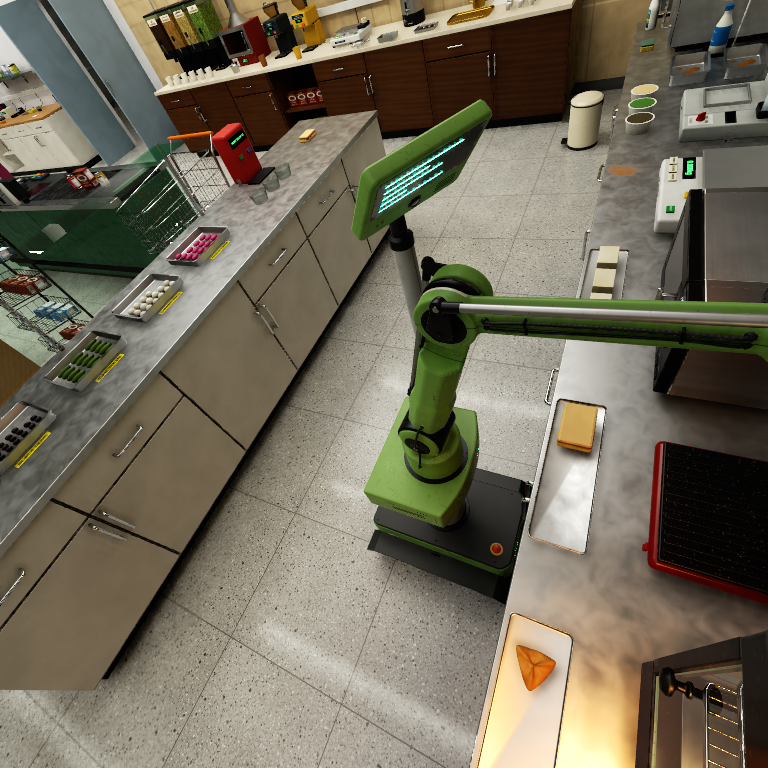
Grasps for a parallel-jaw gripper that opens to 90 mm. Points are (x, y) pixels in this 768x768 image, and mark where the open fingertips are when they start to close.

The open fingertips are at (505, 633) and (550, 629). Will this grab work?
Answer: No

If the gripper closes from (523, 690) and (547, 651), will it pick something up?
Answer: Yes

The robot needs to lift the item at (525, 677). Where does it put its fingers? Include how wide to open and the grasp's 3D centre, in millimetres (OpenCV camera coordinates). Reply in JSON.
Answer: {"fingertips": [[514, 640], [551, 682]], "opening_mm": 89, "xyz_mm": [291, 544, 787]}

